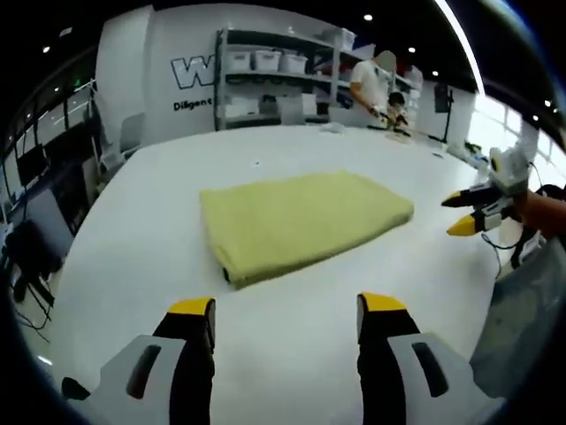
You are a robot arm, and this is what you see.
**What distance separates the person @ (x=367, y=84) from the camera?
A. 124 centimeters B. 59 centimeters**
A

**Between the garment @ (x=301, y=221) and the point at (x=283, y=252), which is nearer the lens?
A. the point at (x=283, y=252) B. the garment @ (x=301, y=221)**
A

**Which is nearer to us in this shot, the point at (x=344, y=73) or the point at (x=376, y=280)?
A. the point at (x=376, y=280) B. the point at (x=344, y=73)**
A

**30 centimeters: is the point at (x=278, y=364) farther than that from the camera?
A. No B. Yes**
A

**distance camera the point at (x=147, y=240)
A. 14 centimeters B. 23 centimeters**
B

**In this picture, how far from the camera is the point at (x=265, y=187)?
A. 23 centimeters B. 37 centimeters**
B

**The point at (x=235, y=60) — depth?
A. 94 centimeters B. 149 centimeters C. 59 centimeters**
B

